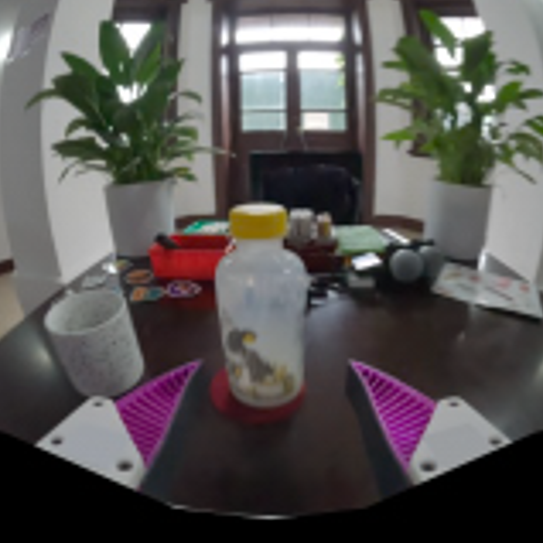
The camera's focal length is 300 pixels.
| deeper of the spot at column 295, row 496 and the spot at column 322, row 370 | The spot at column 322, row 370 |
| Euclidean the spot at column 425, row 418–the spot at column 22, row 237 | 159.2 cm |
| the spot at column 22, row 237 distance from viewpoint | 104.7 cm |
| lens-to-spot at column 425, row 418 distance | 9.0 cm |
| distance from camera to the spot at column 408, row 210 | 321.5 cm |
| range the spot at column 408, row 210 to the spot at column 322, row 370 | 341.1 cm |
